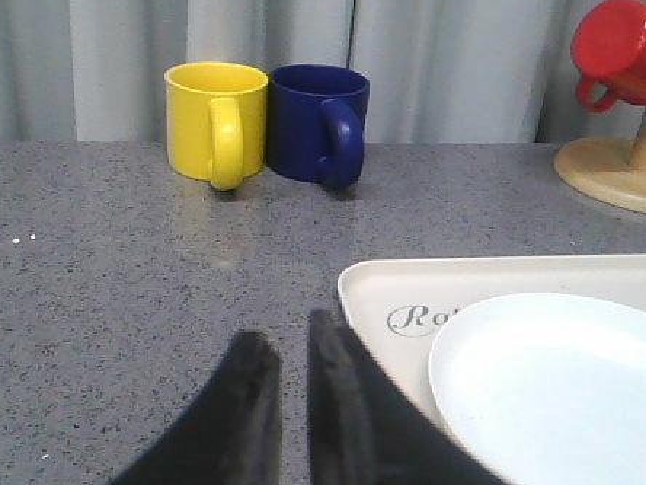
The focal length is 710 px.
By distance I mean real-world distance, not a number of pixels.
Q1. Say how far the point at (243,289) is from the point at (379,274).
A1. Approximately 9.4 centimeters.

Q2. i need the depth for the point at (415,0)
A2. Roughly 65.5 centimeters from the viewpoint.

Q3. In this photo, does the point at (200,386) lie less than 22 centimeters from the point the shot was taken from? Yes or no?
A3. No

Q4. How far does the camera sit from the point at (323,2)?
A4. 63.5 centimeters.

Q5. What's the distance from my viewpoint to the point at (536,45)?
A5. About 68.7 centimeters from the camera.

